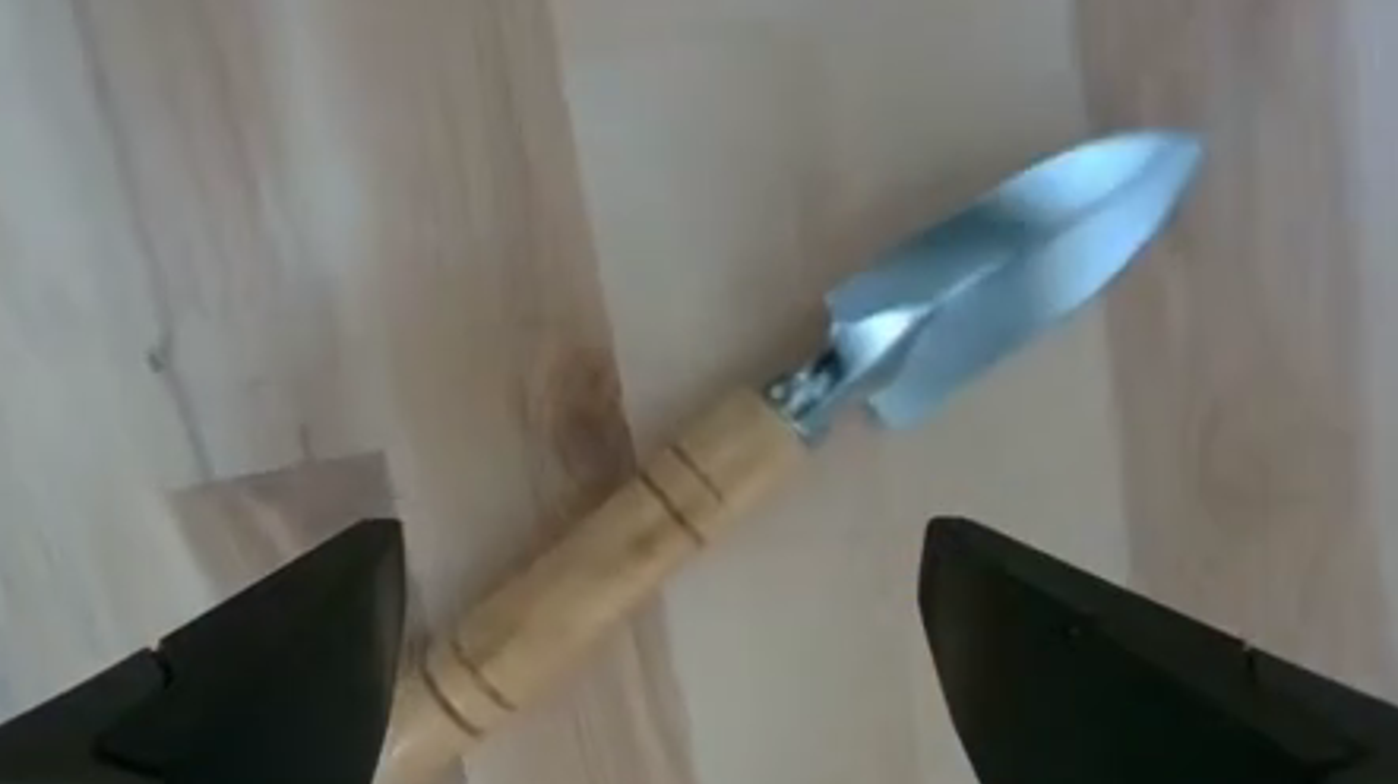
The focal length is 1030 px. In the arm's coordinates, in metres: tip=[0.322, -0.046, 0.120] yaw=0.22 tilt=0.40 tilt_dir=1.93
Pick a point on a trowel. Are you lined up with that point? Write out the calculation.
Trowel: at (716, 469)
Where the gripper would land: (656, 520)
Error right in the picture ≈ 0.011 m
Error up in the picture ≈ 0.009 m
Picture right, in the arm's axes = (cos(yaw), sin(yaw)) = (cos(0.22), sin(0.22)) = (0.976, 0.218)
Picture up, in the arm's axes = (-sin(yaw), cos(yaw)) = (-0.218, 0.976)
Move = error right * picture right + error up * picture up = 0.011 * (0.976, 0.218) + 0.009 * (-0.218, 0.976) = (0.009, 0.011) m
New position = tip + move = (0.322, -0.046) + (0.009, 0.011) = (0.331, -0.035) m
Distance to move = sqrt(0.009^2 + 0.011^2) = 0.014 m
Lined up (within 0.02 m)? 0.014 < 0.02, so yes
